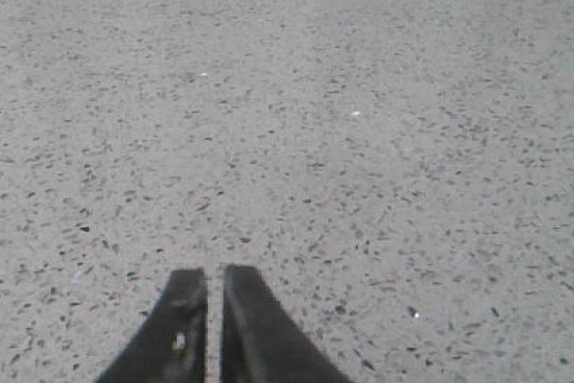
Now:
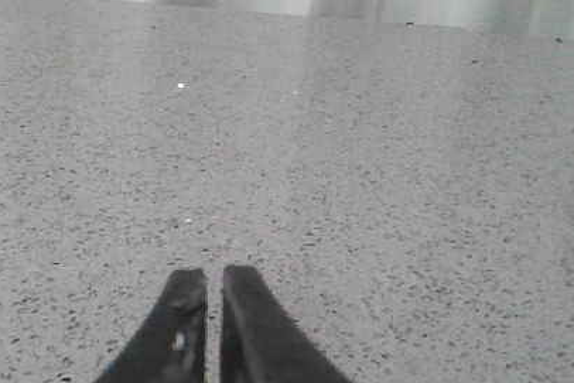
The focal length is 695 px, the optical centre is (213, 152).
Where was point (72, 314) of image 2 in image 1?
[88, 167]
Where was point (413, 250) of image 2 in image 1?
[445, 92]
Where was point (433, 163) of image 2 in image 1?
[465, 5]
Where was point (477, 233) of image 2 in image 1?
[513, 72]
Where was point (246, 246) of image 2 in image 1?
[267, 96]
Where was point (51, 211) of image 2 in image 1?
[60, 70]
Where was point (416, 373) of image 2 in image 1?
[449, 209]
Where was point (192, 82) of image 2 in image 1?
out of view
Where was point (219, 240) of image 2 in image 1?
[238, 92]
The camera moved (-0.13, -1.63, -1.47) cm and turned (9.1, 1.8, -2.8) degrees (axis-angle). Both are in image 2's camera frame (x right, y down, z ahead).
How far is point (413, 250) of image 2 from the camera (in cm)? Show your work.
Match in image 1: (445, 92)
Lens distortion: small
Corrected for the turn = (445, 92) rotated by (-9.1, -1.8, 2.8) degrees = (421, 213)
Disparity in y = 213 - 250 = -37 px
Pixels from centre = 213 - 152 = 61 px
Depth = (focal length * move down - pixels from centre * move ahead) / disparity = (695 * (-1.63) - 61 * (-1.47)) / (-37) = (-1132.85 - (-89.67)) / (-37) = -1043.18 / (-37) = 28.2 cm
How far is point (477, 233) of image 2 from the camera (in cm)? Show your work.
Match in image 1: (513, 72)
Lens distortion: small
Corrected for the turn = (513, 72) rotated by (-9.1, -1.8, 2.8) degrees = (487, 197)
Disparity in y = 197 - 233 = -36 px
Pixels from centre = 197 - 152 = 45 px
Depth = (focal length * move down - pixels from centre * move ahead) / disparity = (695 * (-1.63) - 45 * (-1.47)) / (-36) = (-1132.85 - (-66.15)) / (-36) = -1066.7 / (-36) = 29.6 cm
